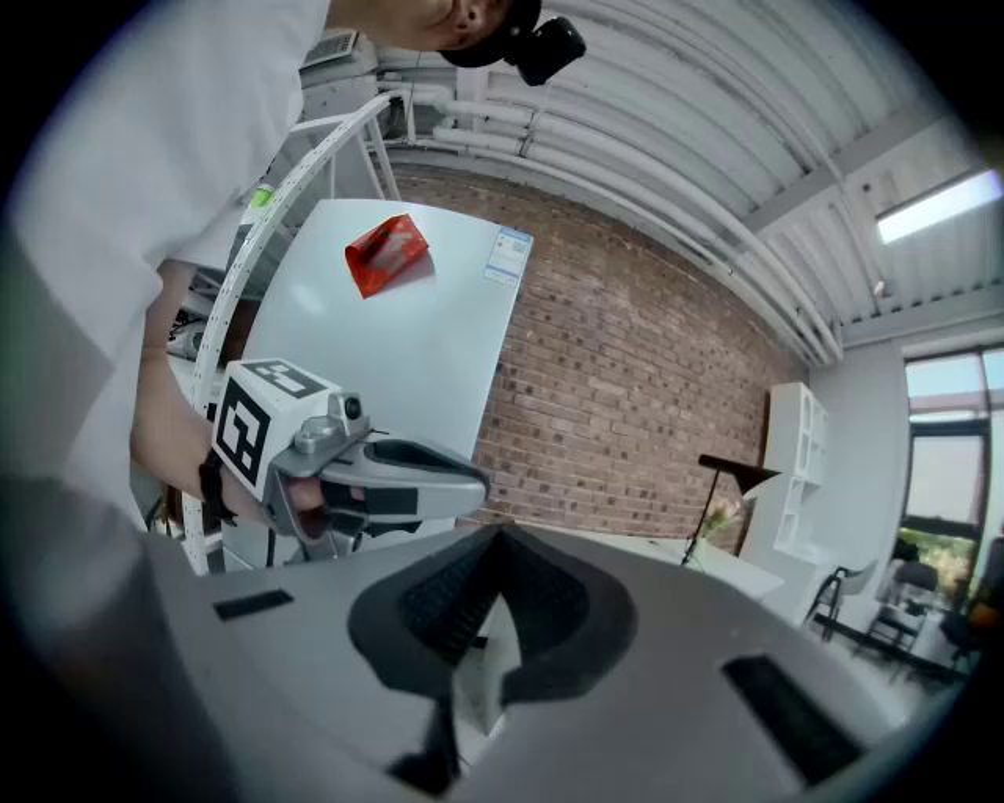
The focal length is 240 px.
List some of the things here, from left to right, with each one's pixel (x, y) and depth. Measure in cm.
red plastic bag: [396, 243]; 37.0 cm
white blue paper label: [509, 257]; 41.2 cm

